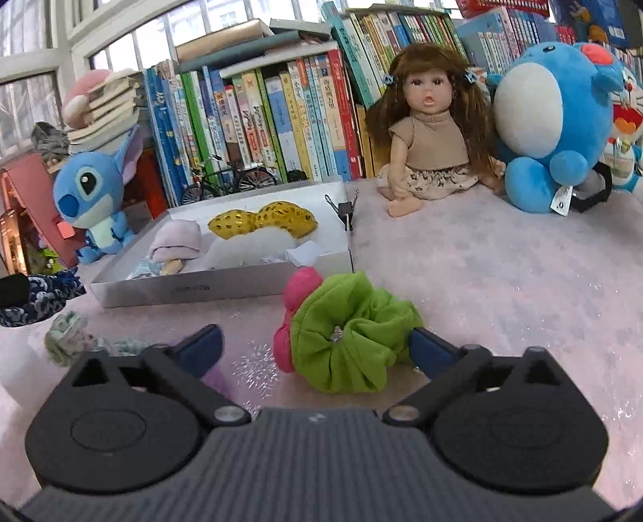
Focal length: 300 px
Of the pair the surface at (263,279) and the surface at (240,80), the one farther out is the surface at (240,80).
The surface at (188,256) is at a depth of 340mm.
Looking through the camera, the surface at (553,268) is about 215mm away.
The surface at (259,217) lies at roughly 309mm from the camera.
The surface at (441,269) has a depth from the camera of 251mm.
